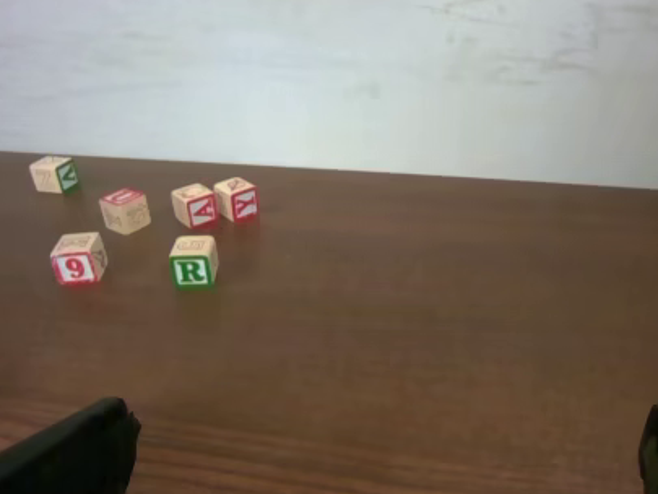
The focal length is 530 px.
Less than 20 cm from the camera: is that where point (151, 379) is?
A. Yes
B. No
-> B
